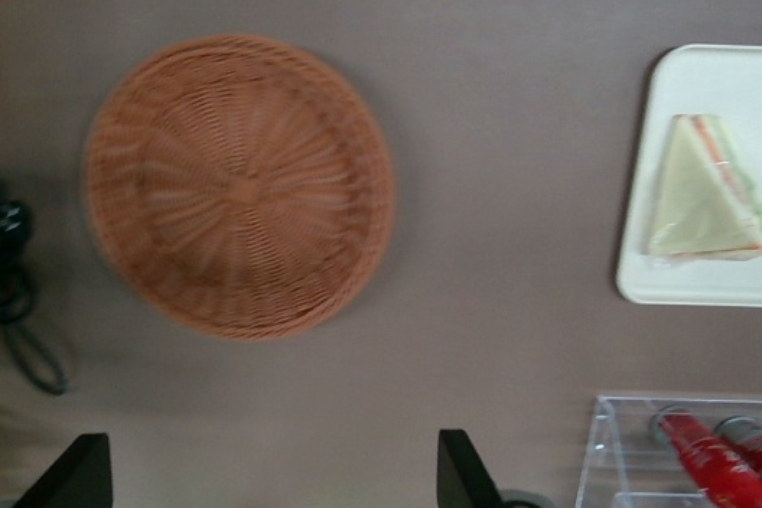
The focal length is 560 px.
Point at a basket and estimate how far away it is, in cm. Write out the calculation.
Pixel: (240, 186)
Endpoints: (138, 68), (343, 305)
Apparent span = √((343 - 138)² + (305 - 68)²) = 313 px
Real span ≈ 29.0 cm
Depth = focal length × real span / apparent span = 560 × 29.0 / 313 = 51.9 cm
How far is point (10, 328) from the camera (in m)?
0.63
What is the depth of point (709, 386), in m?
0.64
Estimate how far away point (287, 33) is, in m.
0.54
